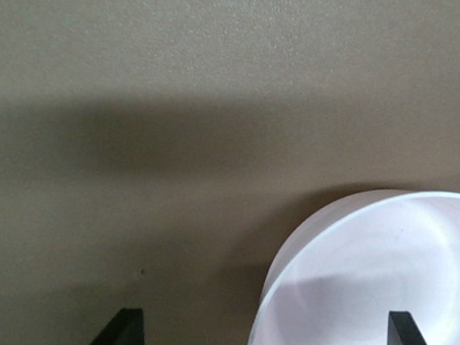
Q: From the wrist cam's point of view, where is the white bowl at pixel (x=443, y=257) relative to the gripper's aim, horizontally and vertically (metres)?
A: right 0.076; up 0.013
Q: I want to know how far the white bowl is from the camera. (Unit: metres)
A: 0.198
